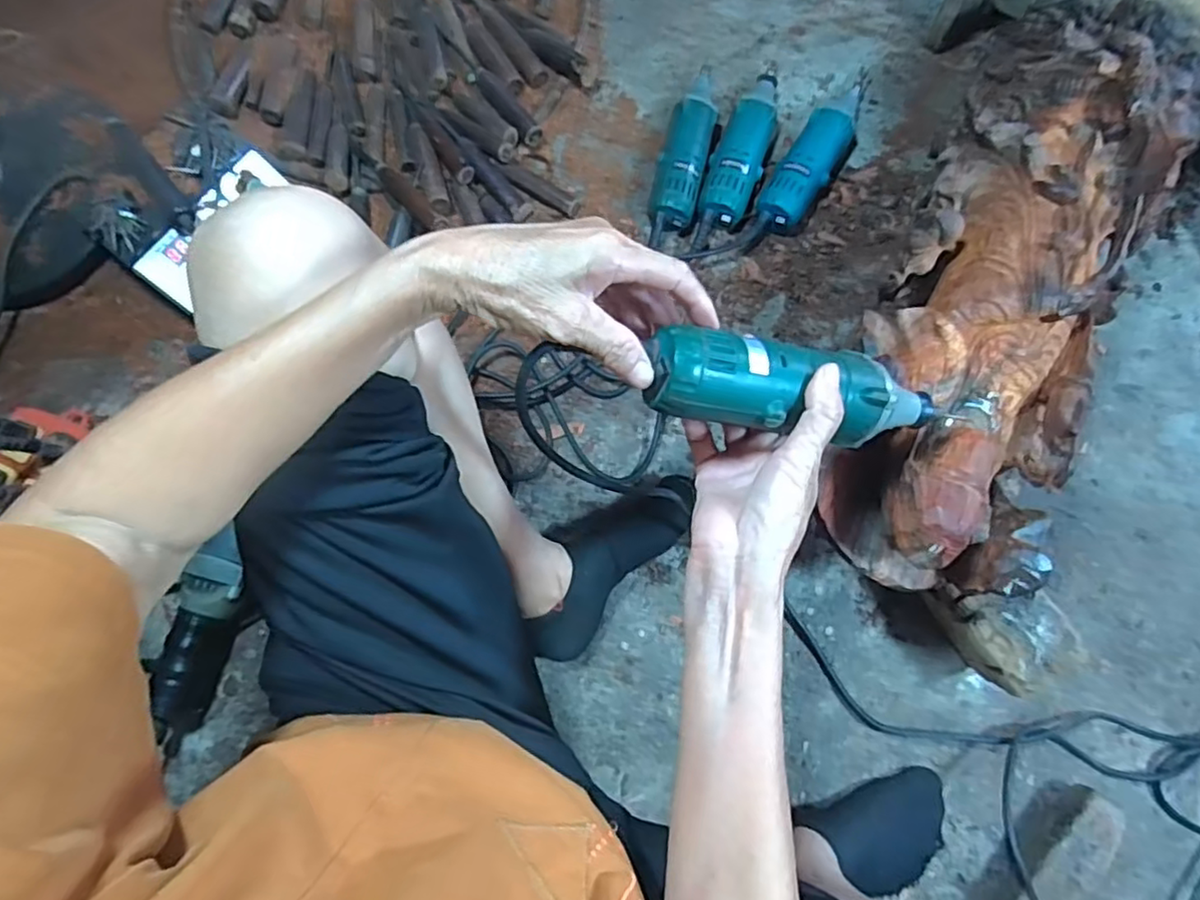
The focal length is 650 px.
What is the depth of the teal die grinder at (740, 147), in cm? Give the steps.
Endpoints: (771, 68), (704, 245)
Physical size ≈ 22.0 cm
Size in pixels = √((771 − 704)² + (245 − 68)²) = 189 px
Depth = focal length × physical size / size in pixels = 650 × 22.0 / 189 = 75.7 cm
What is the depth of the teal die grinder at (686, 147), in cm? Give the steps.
Endpoints: (709, 68), (658, 249)
Physical size ≈ 21.7 cm
Size in pixels = √((709 − 658)² + (249 − 68)²) = 188 px
Depth = focal length × physical size / size in pixels = 650 × 21.7 / 188 = 75.0 cm
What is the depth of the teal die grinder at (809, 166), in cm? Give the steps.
Endpoints: (865, 78), (765, 234)
Physical size ≈ 21.2 cm
Size in pixels = √((865 − 765)² + (234 − 78)²) = 185 px
Depth = focal length × physical size / size in pixels = 650 × 21.2 / 185 = 74.5 cm
